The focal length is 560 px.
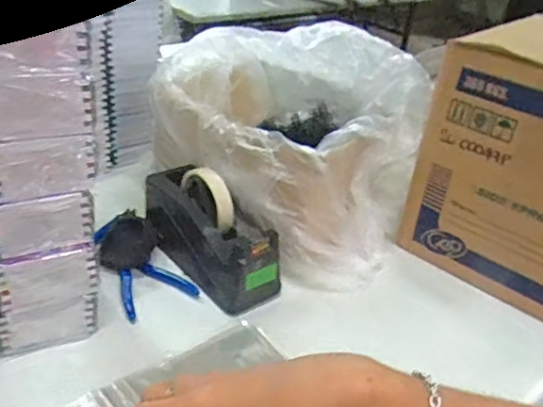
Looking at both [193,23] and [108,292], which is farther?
[193,23]

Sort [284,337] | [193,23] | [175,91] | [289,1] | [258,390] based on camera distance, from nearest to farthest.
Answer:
[258,390]
[284,337]
[175,91]
[193,23]
[289,1]

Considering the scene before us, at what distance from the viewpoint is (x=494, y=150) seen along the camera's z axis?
0.636 meters

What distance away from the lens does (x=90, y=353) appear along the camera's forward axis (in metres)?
0.561

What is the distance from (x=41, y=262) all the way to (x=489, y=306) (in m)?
0.513

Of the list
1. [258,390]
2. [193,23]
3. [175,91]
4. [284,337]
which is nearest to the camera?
[258,390]

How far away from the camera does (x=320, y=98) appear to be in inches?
34.06

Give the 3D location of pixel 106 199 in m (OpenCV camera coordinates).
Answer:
(-0.235, -0.006, 0.788)

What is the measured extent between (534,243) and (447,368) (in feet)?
0.582

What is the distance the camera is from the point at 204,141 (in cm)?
65.8

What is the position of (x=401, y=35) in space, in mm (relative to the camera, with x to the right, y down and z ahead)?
(652, -846, 2793)

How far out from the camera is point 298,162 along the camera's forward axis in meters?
0.626

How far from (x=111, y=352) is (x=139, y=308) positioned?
0.066m

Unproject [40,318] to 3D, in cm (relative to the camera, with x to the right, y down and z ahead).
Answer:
(-22.4, 11.2, 53.7)

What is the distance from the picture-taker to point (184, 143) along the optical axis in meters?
0.695

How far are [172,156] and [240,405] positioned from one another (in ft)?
1.638

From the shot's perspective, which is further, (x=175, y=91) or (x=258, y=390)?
(x=175, y=91)

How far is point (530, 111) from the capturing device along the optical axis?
23.84 inches

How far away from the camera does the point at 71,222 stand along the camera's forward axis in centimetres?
52.0

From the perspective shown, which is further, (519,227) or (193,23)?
(193,23)

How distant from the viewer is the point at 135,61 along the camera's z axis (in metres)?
0.810

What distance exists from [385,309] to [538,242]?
0.191 m

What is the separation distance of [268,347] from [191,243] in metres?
0.156
